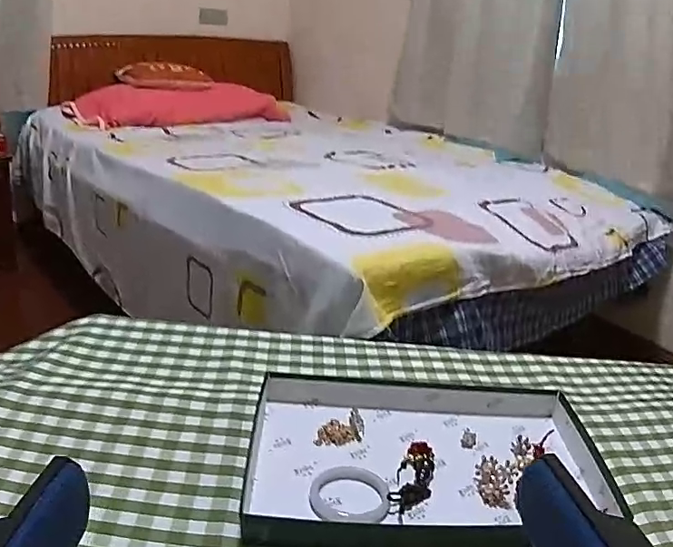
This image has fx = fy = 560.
[INFO] farther from lens, the surface at <119, 24> or the surface at <395, 184>: The surface at <119, 24>
[INFO] true distance the surface at <505, 175> to the surface at <223, 386>: 1.37 meters
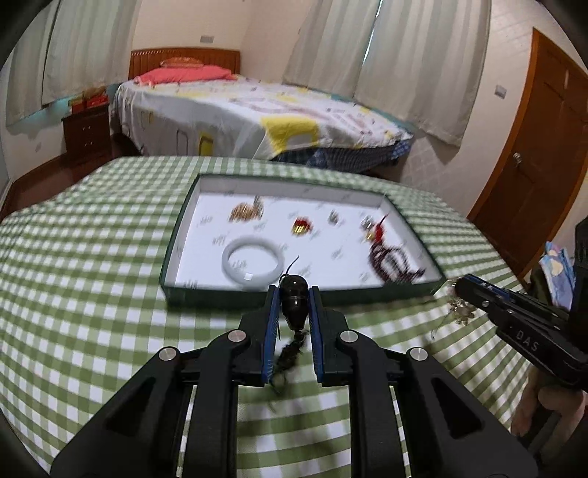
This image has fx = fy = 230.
[INFO] farther from lens, the surface at <441, 90> or the surface at <132, 199>: The surface at <441, 90>
[INFO] true distance the surface at <122, 120> to the surface at <298, 411>: 2.02 meters
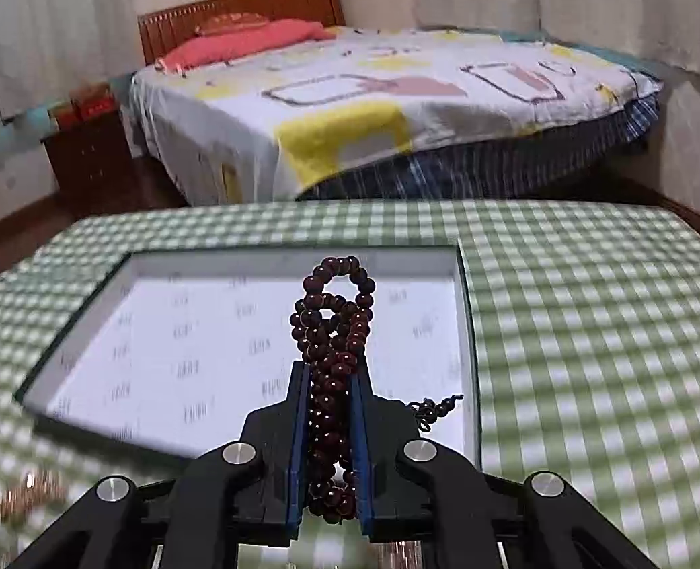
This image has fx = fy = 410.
[INFO] farther from lens, the surface at <337, 327> or the surface at <163, 131>: The surface at <163, 131>
[INFO] true distance the surface at <680, 245> to the surface at <37, 311>: 0.76 meters
